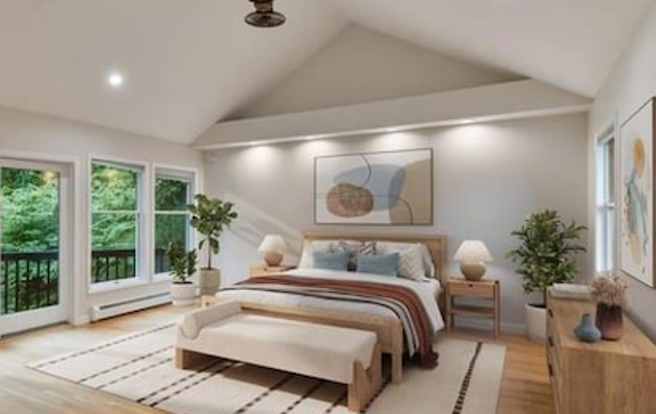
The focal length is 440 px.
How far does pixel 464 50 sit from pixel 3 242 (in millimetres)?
5322

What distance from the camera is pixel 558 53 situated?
13.0ft

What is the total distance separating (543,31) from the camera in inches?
143

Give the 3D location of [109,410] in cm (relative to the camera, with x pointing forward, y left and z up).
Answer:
(271, 146, -136)

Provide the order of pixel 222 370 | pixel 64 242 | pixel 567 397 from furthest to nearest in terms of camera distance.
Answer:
1. pixel 64 242
2. pixel 222 370
3. pixel 567 397

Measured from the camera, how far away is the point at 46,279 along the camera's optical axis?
15.6ft

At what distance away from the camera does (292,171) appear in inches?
255

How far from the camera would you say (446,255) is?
5578mm

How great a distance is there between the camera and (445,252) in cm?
556

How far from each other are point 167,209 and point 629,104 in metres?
5.45

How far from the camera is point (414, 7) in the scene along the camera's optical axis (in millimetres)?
4345

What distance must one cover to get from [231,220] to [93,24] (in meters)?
3.52

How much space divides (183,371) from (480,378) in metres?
2.37

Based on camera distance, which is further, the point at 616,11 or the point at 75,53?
the point at 75,53

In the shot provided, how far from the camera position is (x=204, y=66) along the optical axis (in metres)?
5.23

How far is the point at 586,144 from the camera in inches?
202

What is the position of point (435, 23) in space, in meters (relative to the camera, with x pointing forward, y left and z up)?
(4.53, -0.97, 1.72)

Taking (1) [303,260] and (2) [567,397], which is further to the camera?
(1) [303,260]

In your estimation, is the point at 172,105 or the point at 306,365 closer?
the point at 306,365

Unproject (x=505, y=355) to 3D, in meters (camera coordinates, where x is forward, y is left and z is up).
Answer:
(4.33, -1.59, -1.38)

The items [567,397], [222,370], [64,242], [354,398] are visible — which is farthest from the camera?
[64,242]

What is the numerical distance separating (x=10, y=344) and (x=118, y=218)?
2117 millimetres

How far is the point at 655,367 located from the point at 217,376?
8.83ft
